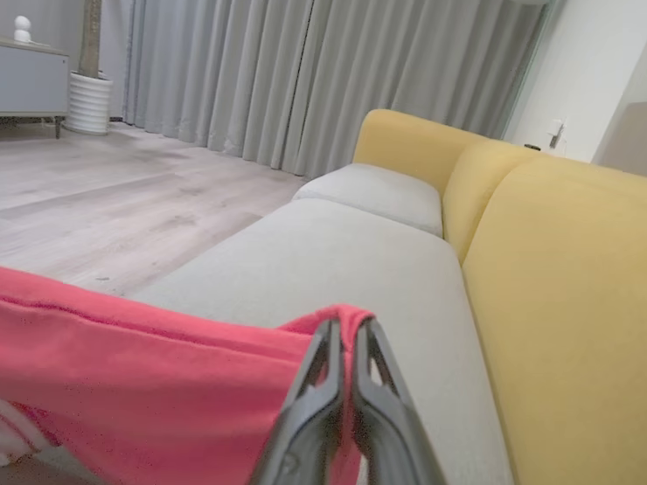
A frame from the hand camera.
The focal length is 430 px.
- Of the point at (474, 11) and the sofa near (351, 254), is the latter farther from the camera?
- no
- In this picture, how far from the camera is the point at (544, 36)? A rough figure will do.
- Roughly 294 centimeters from the viewpoint.
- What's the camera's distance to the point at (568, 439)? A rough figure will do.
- Close to 42 centimeters.
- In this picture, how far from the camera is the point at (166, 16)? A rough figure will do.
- 363 centimeters or so.
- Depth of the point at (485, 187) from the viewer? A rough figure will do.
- 143 centimeters.
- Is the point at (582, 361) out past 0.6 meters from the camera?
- no
